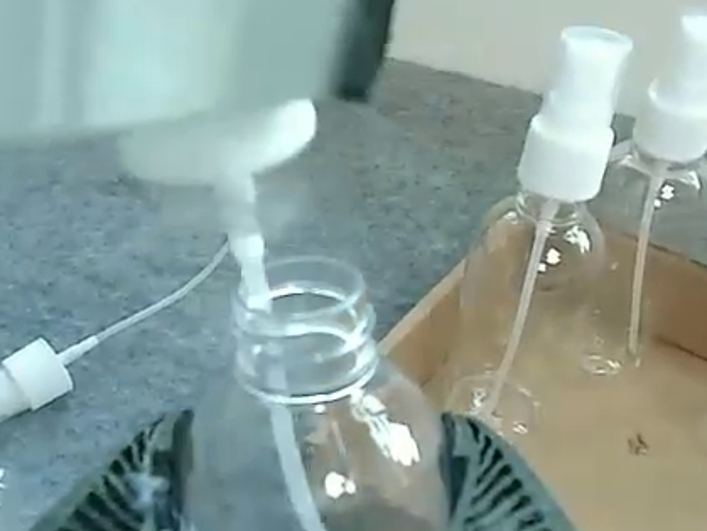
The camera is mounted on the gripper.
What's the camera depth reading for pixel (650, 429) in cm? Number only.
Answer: 28.1
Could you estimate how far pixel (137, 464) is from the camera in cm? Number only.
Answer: 10.6
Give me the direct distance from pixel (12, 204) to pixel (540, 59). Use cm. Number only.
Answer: 31.0
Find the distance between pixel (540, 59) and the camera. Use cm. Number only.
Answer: 46.5
